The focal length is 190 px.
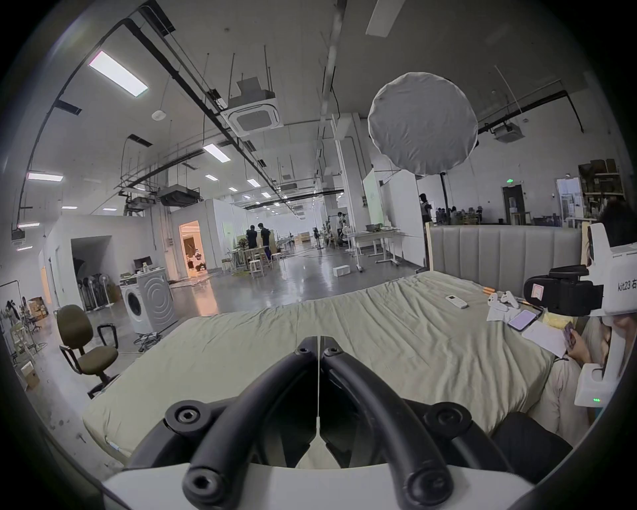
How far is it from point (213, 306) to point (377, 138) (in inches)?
136.52

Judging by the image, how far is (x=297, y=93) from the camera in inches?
162.57

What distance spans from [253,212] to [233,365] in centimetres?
752.8

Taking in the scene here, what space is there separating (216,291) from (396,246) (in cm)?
431.8

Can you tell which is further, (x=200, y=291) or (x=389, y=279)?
(x=200, y=291)

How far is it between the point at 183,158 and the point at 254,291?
421.8 centimetres

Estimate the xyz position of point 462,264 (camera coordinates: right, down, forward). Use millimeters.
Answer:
(919, 53, 983)

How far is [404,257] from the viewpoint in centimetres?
361.9

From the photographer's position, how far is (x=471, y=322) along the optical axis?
0.575m

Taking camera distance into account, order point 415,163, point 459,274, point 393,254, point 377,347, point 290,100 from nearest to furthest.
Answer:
1. point 377,347
2. point 459,274
3. point 415,163
4. point 393,254
5. point 290,100

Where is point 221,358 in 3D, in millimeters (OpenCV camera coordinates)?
(-420, 445, 671)

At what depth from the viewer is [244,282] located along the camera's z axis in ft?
14.955

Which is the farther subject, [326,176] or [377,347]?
[326,176]

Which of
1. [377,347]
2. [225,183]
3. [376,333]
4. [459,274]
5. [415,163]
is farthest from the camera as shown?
[225,183]

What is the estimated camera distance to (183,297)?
3.855m

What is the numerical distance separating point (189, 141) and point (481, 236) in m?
7.309

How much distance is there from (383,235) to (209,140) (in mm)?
5147

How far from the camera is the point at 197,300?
139.44 inches

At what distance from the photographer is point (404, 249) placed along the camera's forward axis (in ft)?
11.614

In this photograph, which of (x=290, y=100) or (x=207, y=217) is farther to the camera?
(x=207, y=217)

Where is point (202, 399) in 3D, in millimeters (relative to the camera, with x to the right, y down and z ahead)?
(-382, 472, 422)

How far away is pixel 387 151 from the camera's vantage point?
1304 mm

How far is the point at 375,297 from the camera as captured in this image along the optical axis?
1098 millimetres
